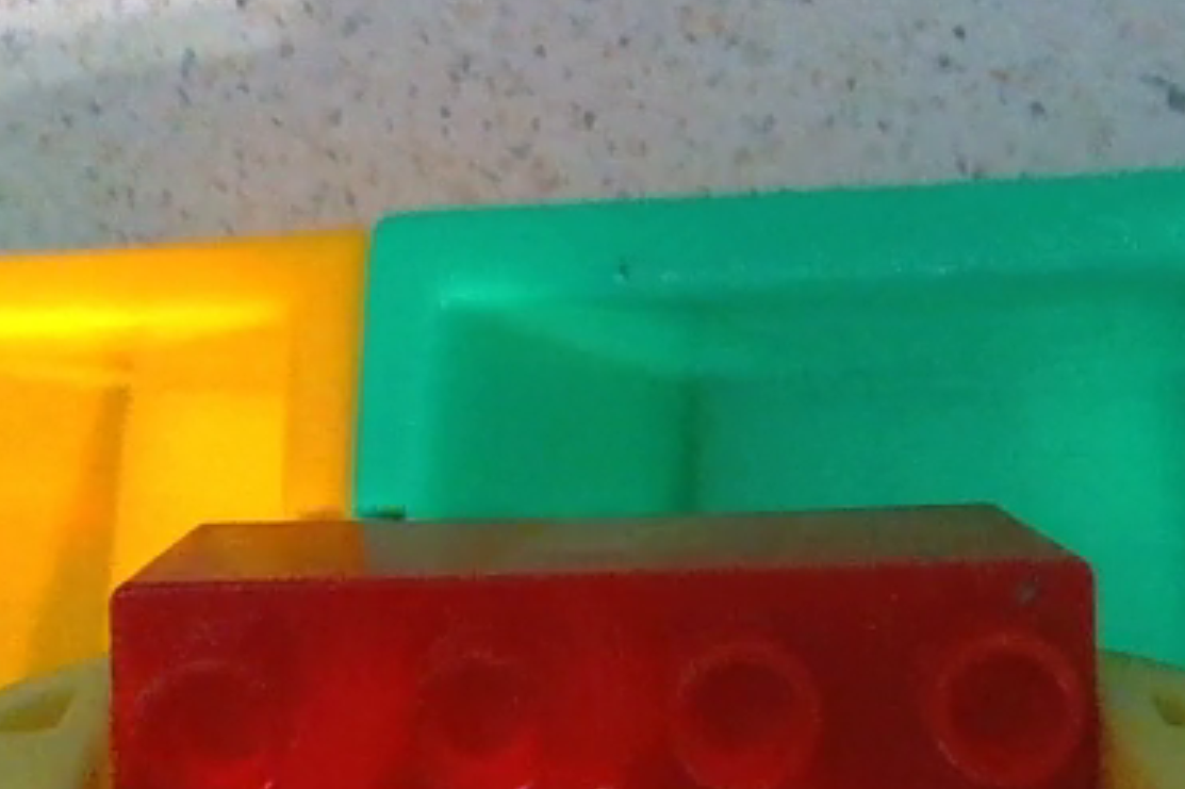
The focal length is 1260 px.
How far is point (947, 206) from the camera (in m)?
0.111
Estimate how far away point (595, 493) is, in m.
0.162
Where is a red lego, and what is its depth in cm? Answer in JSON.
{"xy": [733, 761], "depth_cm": 7.5}
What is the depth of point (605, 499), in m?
0.164
